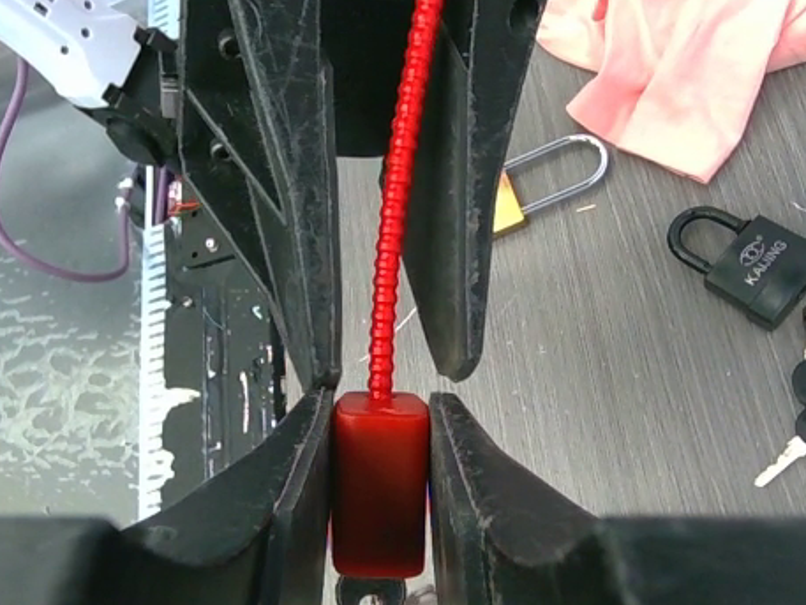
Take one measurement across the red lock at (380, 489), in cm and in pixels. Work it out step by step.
Physical size ≈ 3.3 cm
Edge pixels: (380, 399), (380, 577)
Apparent size = 577 − 399 = 178 px
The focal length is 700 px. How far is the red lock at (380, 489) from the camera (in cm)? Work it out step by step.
Depth = focal length × physical size / apparent size = 700 × 3.3 / 178 = 13.0 cm
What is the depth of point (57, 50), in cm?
44.5
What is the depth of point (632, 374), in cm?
43.9
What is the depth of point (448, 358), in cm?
15.8
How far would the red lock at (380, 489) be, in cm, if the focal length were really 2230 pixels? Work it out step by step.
Depth = focal length × physical size / apparent size = 2230 × 3.3 / 178 = 41.3 cm
